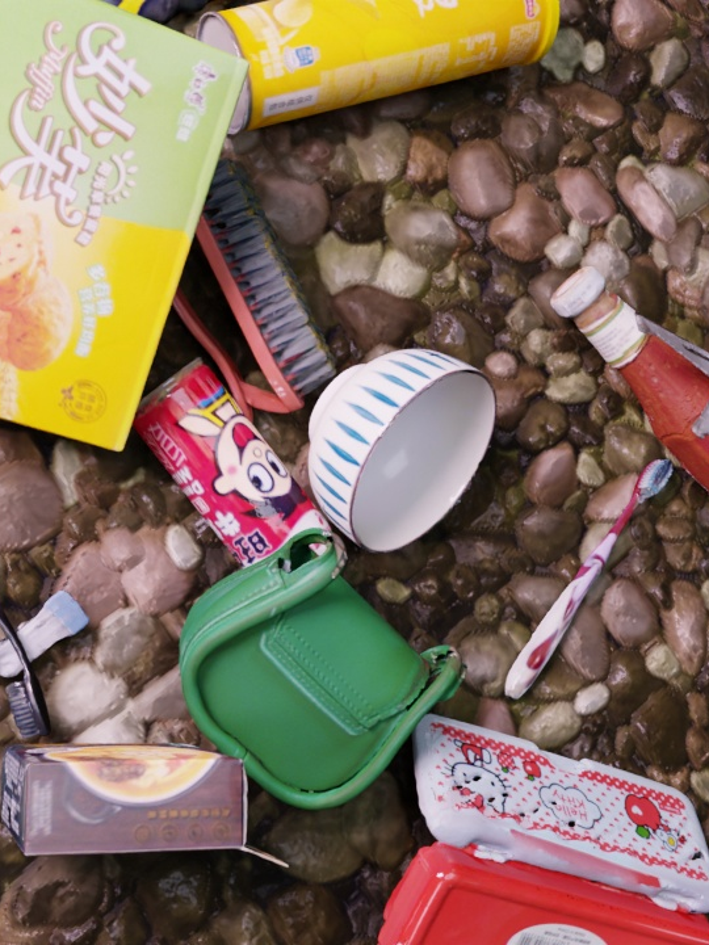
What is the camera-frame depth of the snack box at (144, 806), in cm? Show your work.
Edge pixels: (5, 752), (288, 865)
Real span across the view ≈ 15.2 cm
Span in pixels = √((288 − 5)² + (865 − 752)²) = 305 px
Focal length ≈ 1200 px
Distance from the camera = focal length × real span ÷ span in pixels = 1200 × 15.2 ÷ 305 = 59.8 cm
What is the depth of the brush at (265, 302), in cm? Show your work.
Edge pixels: (218, 162), (325, 384)
Real span across the view ≈ 14.0 cm
Span in pixels = √((325 − 218)² + (384 − 162)²) = 246 px
Distance from the camera = focal length × real span ÷ span in pixels = 1200 × 14.0 ÷ 246 = 68.3 cm
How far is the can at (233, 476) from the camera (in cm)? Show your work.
Edge pixels: (162, 384), (283, 545)
Real span across the view ≈ 11.2 cm
Span in pixels = √((283 − 162)² + (545 − 384)²) = 201 px
Distance from the camera = focal length × real span ÷ span in pixels = 1200 × 11.2 ÷ 201 = 66.9 cm
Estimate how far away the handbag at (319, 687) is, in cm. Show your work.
Edge pixels: (205, 591), (391, 763)
Real span across the view ≈ 13.2 cm
Span in pixels = √((391 − 205)² + (763 − 591)²) = 253 px
Distance from the camera = focal length × real span ÷ span in pixels = 1200 × 13.2 ÷ 253 = 62.6 cm
